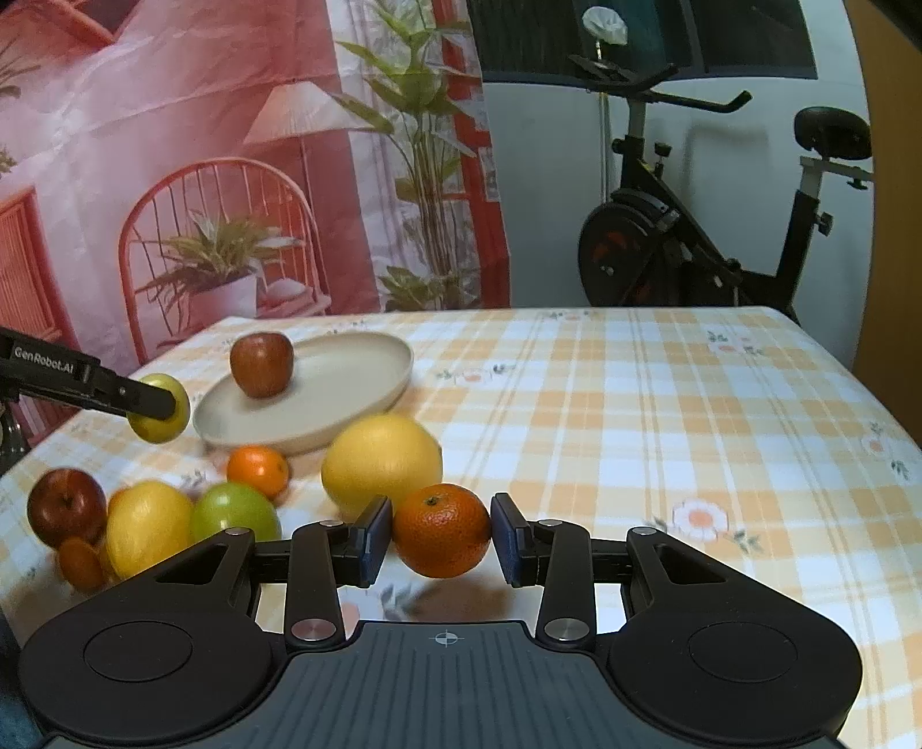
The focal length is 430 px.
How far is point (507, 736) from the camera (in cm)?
3.7
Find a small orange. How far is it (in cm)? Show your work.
Position in the image: (439, 524)
Endpoints: (427, 487), (457, 575)
Span in pixels = sqrt((457 - 427)^2 + (575 - 487)^2) = 93 px
Actual span: about 3.2 cm
Depth = focal length * actual span / span in pixels = 430 * 3.2 / 93 = 14.8 cm
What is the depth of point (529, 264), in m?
1.544
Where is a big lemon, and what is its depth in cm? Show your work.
Position in the image: (382, 453)
Endpoints: (326, 491), (430, 433)
Span in pixels = sqrt((430 - 326)^2 + (491 - 433)^2) = 119 px
Actual span: about 6.0 cm
Depth = focal length * actual span / span in pixels = 430 * 6.0 / 119 = 21.7 cm
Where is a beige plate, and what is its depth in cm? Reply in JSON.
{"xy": [347, 375], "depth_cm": 38.8}
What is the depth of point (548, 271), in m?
1.558
